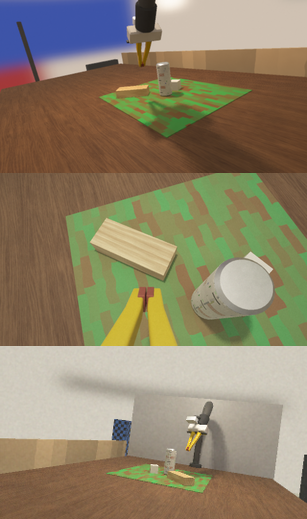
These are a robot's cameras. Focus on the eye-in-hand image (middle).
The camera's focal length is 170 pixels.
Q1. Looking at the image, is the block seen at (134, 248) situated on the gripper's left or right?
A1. left

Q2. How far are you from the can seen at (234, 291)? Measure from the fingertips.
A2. 7.7 cm

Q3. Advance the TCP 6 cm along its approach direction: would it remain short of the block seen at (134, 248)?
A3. yep

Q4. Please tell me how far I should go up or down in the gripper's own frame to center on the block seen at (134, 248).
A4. 0.5 cm up

